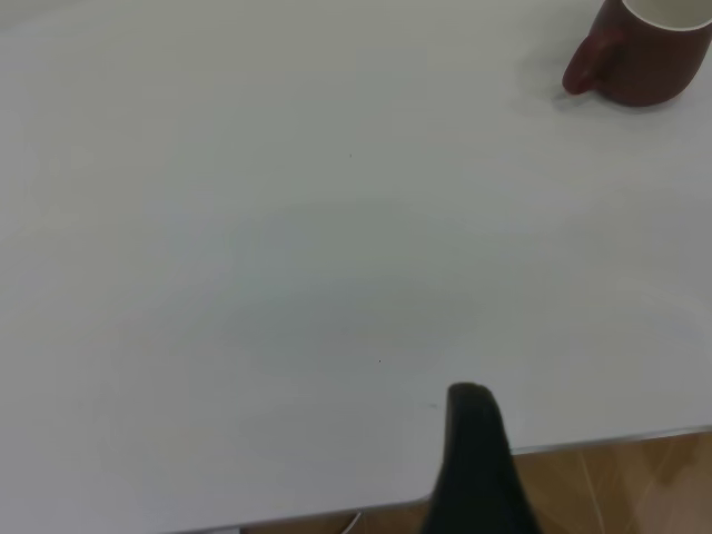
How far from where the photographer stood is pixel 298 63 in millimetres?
618

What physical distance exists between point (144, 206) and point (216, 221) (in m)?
0.061

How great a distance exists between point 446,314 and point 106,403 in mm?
253

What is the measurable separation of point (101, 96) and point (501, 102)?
1.148 feet

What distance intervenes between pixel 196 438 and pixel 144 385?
0.186 feet

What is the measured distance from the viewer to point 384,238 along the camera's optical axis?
21.27 inches

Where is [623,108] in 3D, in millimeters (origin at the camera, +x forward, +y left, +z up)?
(591, -223, 144)

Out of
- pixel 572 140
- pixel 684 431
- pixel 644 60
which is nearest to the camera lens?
pixel 684 431

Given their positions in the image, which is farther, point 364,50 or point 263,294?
point 364,50

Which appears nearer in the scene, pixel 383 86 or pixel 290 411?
pixel 290 411

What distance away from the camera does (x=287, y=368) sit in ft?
1.625

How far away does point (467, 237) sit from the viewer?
1.770 ft

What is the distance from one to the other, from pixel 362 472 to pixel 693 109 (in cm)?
41.5

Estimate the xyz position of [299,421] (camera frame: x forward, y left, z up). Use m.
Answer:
(0.479, 0.045, -0.103)

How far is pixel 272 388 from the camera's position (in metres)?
0.489

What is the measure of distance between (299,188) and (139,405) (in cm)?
20.9

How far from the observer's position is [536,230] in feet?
1.776

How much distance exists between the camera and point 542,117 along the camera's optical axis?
23.17 inches

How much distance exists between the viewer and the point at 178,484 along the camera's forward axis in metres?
0.462

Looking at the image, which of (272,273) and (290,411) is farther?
(272,273)

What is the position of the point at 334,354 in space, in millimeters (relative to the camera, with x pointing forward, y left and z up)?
(500, 22, -58)

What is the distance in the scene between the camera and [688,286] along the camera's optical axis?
1.704ft

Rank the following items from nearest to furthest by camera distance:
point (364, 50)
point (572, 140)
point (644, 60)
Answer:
point (644, 60)
point (572, 140)
point (364, 50)
